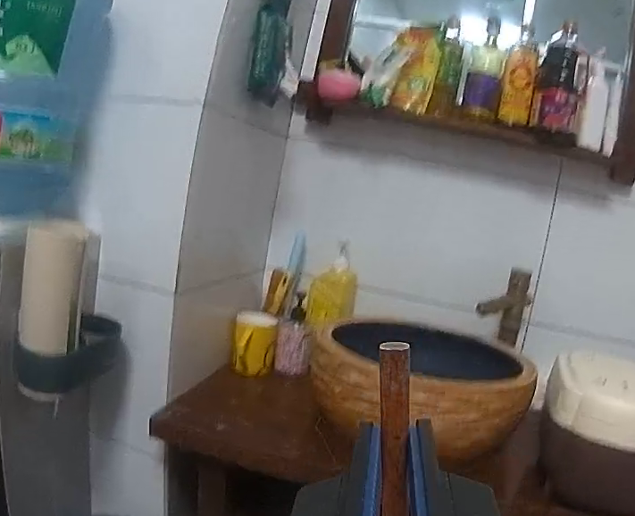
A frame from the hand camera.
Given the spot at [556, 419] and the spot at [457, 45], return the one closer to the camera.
The spot at [556, 419]
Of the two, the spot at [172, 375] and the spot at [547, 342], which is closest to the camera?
The spot at [172, 375]
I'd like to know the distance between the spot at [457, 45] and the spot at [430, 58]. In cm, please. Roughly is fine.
6 cm
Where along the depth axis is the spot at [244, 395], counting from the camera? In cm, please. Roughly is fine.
96 cm
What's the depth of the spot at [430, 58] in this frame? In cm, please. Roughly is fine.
104 cm
